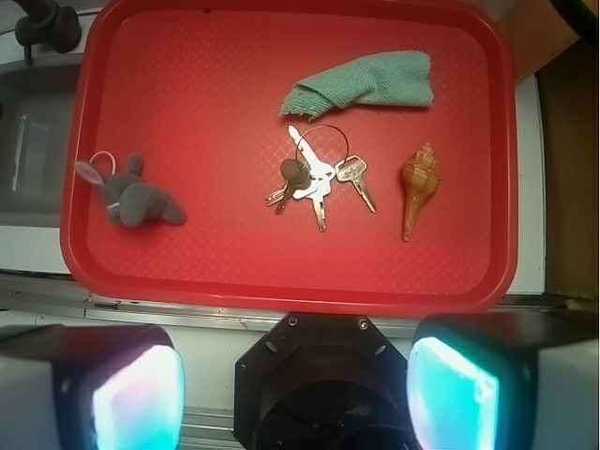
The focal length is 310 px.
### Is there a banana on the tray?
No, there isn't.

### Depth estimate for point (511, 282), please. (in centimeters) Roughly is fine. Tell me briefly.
About 26 cm.

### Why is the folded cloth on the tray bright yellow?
It's green, not yellow.

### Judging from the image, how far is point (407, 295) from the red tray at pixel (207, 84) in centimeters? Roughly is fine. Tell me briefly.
Roughly 27 cm in a straight line.

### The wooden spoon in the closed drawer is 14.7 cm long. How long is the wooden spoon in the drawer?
14.7 cm

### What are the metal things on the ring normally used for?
Opening locks.

